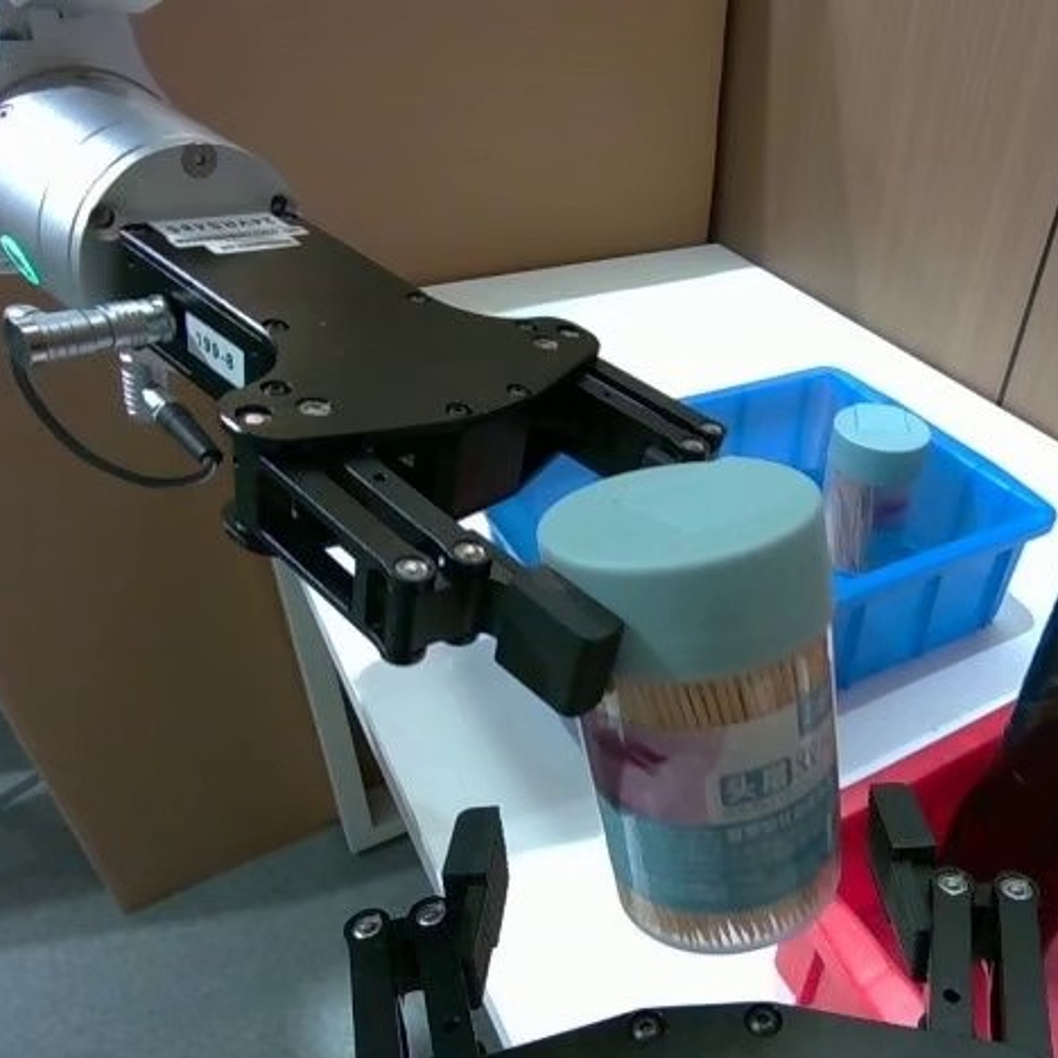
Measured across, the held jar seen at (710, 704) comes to 4.3 centimeters.
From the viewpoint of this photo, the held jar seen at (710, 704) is 13.9 centimeters away.
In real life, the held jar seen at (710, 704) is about 9.0 centimeters long.
